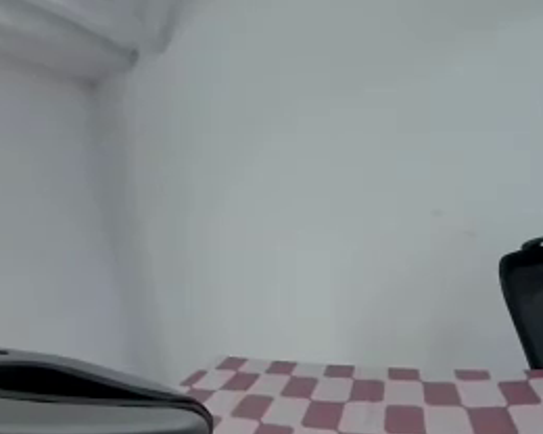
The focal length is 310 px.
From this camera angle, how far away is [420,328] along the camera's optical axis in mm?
1073

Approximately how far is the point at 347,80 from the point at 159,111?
834 mm

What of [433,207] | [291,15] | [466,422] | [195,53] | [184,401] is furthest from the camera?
[195,53]

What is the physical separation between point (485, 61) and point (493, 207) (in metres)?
0.522

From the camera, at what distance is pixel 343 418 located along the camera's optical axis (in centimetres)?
44.6

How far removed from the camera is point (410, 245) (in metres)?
1.096

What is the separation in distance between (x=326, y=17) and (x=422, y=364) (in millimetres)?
1385

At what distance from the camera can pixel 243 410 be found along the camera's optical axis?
0.507 metres

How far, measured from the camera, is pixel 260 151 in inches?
50.27

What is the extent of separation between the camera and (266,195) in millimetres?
1275

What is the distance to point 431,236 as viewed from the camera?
1.071 metres

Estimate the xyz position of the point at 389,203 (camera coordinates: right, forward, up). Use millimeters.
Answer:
(425, 1120, 58)

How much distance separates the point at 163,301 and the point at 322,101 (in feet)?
3.755

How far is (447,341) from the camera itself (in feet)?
3.394

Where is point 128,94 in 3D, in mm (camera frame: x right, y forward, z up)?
(-696, 1494, 626)

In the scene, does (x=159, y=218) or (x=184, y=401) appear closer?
(x=184, y=401)

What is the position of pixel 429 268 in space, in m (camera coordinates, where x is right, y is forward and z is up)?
(0.574, 1.072, -0.169)

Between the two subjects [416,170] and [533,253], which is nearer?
[533,253]

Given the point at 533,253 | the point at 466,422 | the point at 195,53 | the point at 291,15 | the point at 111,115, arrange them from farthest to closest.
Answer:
the point at 111,115 → the point at 195,53 → the point at 291,15 → the point at 533,253 → the point at 466,422

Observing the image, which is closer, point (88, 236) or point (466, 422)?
point (466, 422)

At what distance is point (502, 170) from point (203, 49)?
1272 millimetres

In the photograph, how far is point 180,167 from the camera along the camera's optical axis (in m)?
1.402

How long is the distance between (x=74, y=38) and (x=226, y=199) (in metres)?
0.973
